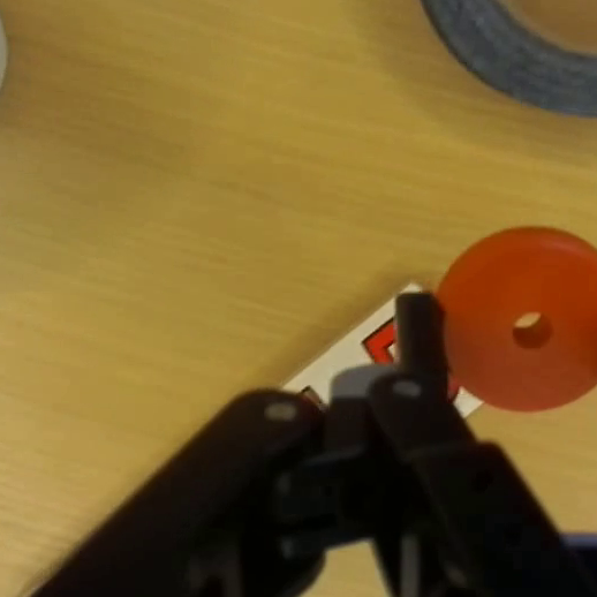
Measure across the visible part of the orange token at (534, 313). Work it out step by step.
Real span: about 3.6 cm
Opposite edges: (521, 228), (549, 408)
Apparent span = sqrt((549 - 521)^2 + (408 - 228)^2) = 182 px
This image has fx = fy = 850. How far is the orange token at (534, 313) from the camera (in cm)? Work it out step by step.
Distance from the camera = focal length * real span / apparent span = 850 * 3.6 / 182 = 16.8 cm
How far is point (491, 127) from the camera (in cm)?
31.1
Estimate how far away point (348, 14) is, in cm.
30.5
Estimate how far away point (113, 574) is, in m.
0.088
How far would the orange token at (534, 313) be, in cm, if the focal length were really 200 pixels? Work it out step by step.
Distance from the camera = focal length * real span / apparent span = 200 * 3.6 / 182 = 4.0 cm
